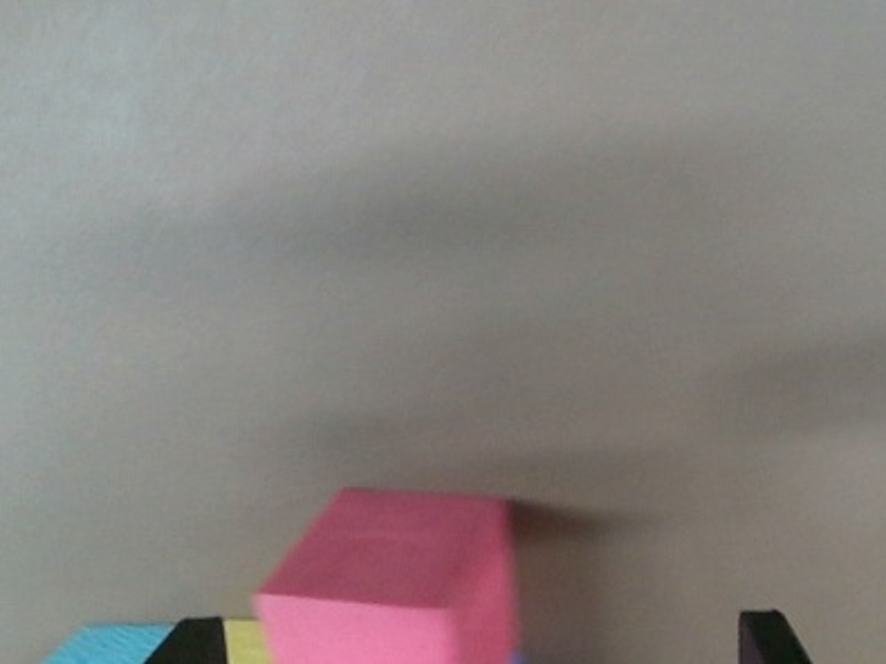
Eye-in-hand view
Where does the red block at [395, 656] sit relative to the end effector, in its frame, along all three axes?
[a] left 2.9 centimeters / up 4.4 centimeters / forward 7.0 centimeters [b] left 2.9 centimeters / down 4.4 centimeters / forward 7.0 centimeters [c] right 2.9 centimeters / down 4.4 centimeters / forward 7.0 centimeters [d] right 2.9 centimeters / up 4.4 centimeters / forward 7.0 centimeters
[b] left 2.9 centimeters / down 4.4 centimeters / forward 7.0 centimeters
